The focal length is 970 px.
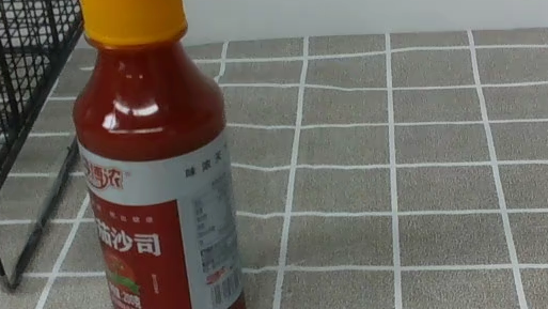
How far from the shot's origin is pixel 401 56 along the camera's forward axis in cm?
56.6

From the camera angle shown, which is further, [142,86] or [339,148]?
[339,148]

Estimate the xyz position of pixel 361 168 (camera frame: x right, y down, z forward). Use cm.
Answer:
(4.2, 0.7, 46.8)

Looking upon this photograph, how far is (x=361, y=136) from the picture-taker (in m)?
0.493

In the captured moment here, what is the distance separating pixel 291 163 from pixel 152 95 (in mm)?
169

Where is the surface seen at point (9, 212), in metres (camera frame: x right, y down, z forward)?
(-0.123, 0.027, 0.457)

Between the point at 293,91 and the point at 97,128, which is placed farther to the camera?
the point at 293,91

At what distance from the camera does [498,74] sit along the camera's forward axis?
1.768 ft

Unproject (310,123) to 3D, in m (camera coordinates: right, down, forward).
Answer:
(0.019, -0.016, 0.508)

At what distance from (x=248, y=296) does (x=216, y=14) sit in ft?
0.832

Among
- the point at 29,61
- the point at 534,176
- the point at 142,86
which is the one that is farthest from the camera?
the point at 29,61

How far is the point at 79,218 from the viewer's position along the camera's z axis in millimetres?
451

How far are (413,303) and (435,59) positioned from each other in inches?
8.47

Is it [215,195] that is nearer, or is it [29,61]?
[215,195]

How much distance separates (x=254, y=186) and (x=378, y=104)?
0.320 feet

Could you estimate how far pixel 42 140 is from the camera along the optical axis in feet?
1.676

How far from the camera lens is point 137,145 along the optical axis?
0.317 metres

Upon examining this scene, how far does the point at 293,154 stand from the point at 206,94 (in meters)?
0.160

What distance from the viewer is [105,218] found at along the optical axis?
34.1 centimetres

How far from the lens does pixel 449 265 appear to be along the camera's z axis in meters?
0.398

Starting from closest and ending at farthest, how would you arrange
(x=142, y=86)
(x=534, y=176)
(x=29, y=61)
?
(x=142, y=86) → (x=534, y=176) → (x=29, y=61)

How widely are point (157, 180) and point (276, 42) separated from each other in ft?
0.933

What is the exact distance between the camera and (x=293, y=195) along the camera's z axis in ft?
1.489
